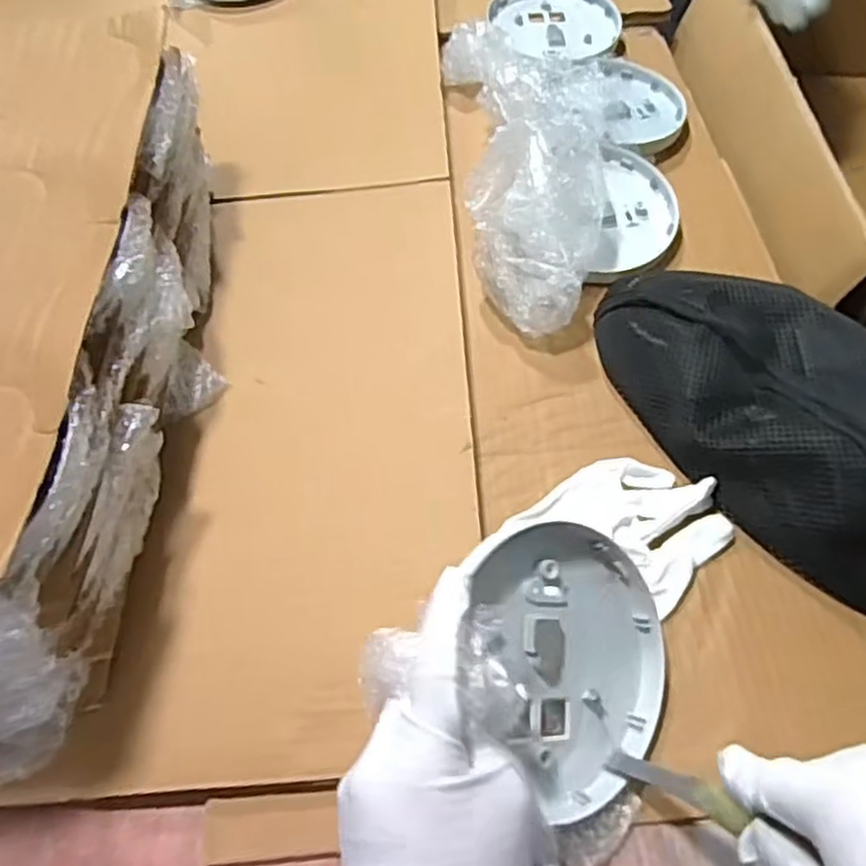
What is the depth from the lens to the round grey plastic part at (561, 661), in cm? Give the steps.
Edge pixels: (500, 544), (624, 791)
True size across the view ≈ 14.0 cm
Size in the image = sqrt((624 - 500)^2 + (791 - 544)^2) = 276 px
Focal length ≈ 730 px
Depth = focal length * true size / size in the image = 730 * 14.0 / 276 = 37.0 cm
